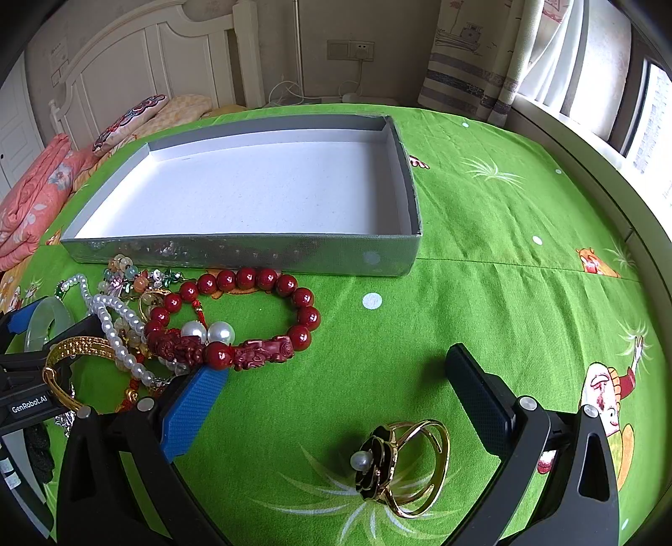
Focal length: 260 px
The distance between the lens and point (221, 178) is 201 mm.
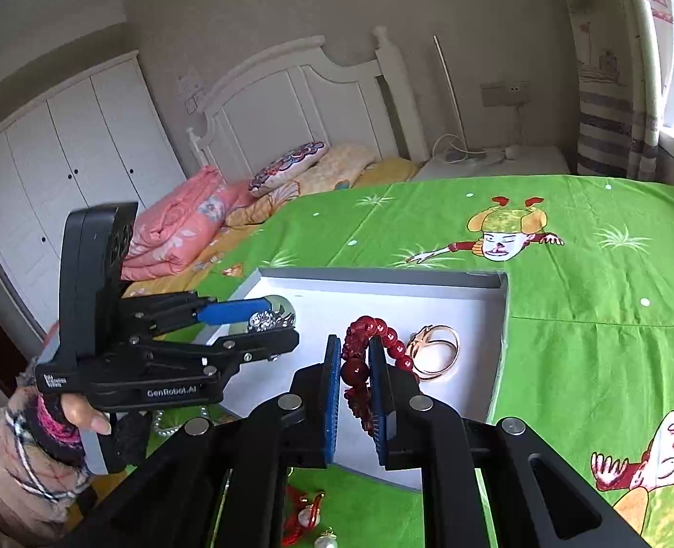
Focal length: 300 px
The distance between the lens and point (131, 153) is 1754 mm.
